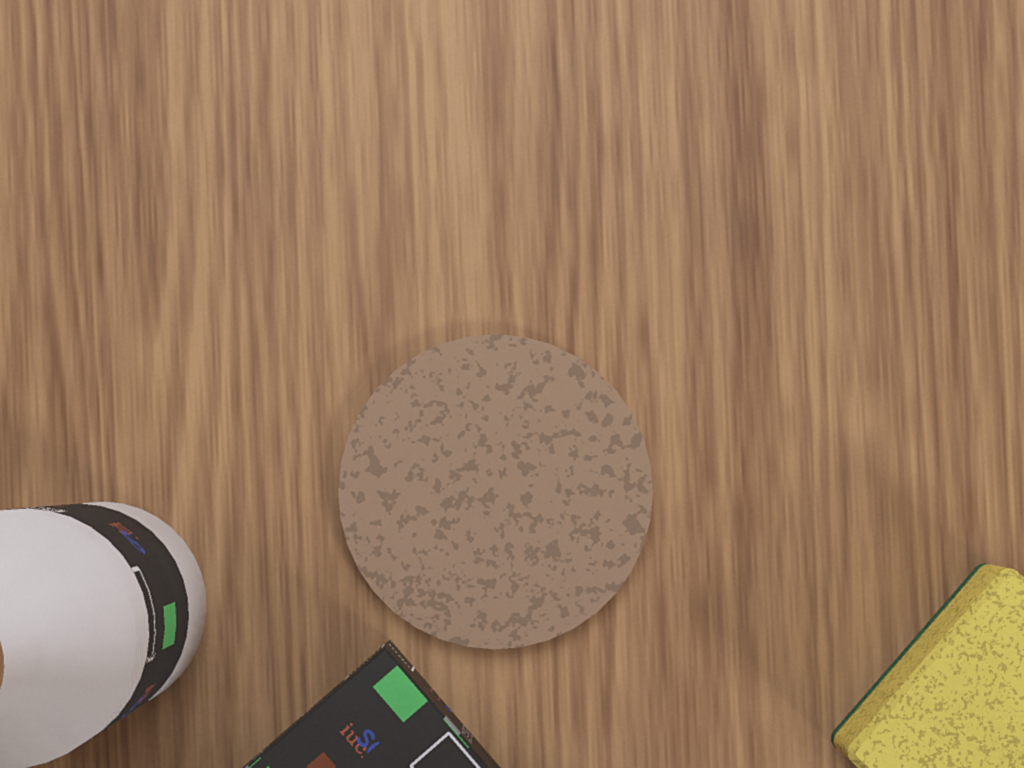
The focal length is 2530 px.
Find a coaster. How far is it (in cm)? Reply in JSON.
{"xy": [495, 491], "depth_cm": 72.2}
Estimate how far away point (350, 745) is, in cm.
69.3
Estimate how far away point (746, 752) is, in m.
0.724
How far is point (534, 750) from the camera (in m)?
0.724
